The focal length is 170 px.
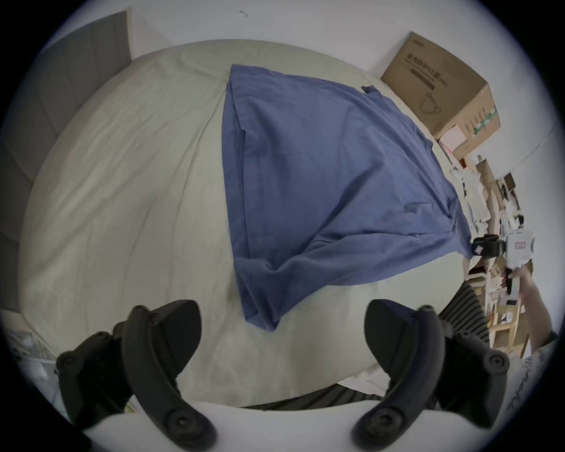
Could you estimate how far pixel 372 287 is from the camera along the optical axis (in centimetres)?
17.4

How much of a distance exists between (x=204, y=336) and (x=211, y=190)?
0.139m

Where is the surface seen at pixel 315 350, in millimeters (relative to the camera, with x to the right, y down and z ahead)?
(33, 123, 136)

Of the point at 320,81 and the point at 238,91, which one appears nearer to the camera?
the point at 238,91

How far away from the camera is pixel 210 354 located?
4.26 inches

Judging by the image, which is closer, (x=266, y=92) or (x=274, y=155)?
(x=274, y=155)

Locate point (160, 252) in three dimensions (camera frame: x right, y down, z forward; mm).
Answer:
(-113, 24, 127)

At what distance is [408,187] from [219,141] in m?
0.322

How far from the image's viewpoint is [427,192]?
26.6cm

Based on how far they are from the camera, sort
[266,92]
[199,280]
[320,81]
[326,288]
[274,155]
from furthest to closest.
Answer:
[320,81] → [266,92] → [274,155] → [326,288] → [199,280]

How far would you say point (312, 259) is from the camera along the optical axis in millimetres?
160

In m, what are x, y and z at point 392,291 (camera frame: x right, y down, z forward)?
(0.144, 0.085, 0.179)

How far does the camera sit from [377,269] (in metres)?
0.177

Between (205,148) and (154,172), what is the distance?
6.7cm

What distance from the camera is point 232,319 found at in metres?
0.126

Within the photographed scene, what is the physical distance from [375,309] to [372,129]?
338 mm

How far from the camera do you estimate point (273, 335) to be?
0.129m

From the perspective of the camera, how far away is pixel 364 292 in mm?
168

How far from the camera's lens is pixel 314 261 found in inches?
6.17

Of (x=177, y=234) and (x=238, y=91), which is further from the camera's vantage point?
(x=238, y=91)

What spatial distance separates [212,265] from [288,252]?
72 mm

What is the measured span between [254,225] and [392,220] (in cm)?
18.8

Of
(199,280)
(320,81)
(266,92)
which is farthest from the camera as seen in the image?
(320,81)
